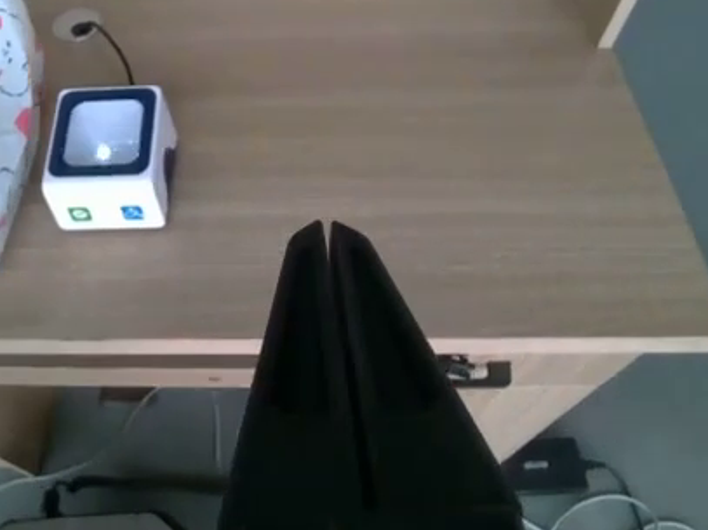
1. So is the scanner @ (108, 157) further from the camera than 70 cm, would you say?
no
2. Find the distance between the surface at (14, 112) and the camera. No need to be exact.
43 cm from the camera.
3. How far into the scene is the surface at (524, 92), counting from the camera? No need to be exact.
59 cm.
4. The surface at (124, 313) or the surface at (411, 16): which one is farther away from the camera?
It would be the surface at (411, 16).
